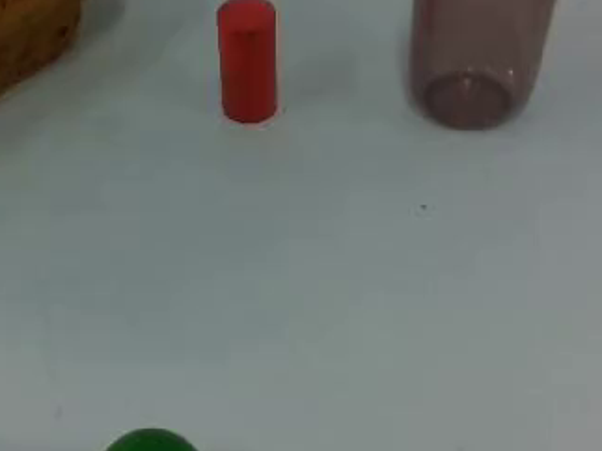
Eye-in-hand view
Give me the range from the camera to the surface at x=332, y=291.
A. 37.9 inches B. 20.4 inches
B
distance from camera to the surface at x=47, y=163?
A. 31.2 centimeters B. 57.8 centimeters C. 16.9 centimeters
B
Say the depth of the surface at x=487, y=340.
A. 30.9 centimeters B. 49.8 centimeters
B
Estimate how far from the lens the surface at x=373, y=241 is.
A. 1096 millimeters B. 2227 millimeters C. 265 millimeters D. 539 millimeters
D
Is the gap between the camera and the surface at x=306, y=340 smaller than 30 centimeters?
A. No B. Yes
A
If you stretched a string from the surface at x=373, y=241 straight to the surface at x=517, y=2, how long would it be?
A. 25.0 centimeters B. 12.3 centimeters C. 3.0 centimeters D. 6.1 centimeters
B
